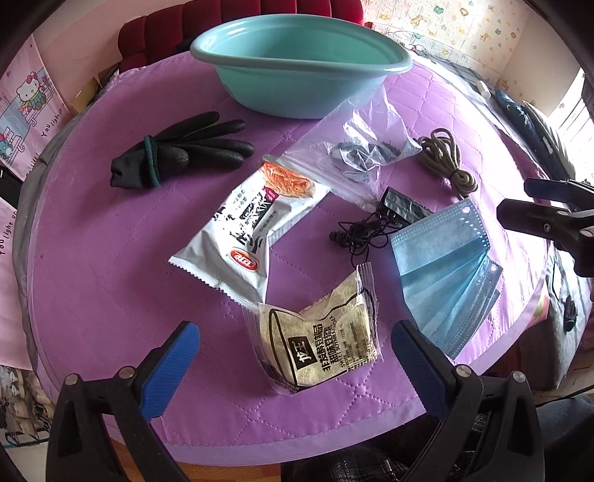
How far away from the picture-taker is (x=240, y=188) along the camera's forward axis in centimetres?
16.6

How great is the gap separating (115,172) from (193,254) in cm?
11.7

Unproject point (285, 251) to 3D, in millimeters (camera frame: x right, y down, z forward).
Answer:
(-9, 8, 186)

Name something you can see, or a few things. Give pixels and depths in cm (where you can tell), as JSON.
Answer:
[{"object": "purple quilted table cover", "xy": [111, 260], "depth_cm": 16.8}, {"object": "green band", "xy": [151, 162]}, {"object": "black label", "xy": [302, 353], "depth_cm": 13.0}]

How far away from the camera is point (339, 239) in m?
0.186

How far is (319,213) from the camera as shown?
199 mm

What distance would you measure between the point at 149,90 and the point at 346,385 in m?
0.497

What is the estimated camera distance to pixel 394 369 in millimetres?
151

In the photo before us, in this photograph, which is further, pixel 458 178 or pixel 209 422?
pixel 458 178

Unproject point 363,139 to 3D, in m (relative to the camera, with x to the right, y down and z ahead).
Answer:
(0.063, -0.097, 0.197)

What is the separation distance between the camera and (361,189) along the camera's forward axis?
7.94 inches

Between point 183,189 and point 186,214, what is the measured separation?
0.031m

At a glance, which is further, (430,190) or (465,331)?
(430,190)

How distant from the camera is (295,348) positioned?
5.07 inches

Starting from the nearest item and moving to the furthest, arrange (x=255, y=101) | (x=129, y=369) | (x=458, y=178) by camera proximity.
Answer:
(x=129, y=369) < (x=458, y=178) < (x=255, y=101)

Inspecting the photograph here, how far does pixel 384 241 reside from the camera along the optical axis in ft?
0.628

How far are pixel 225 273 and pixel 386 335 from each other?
131 millimetres

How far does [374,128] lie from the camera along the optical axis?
0.652 ft
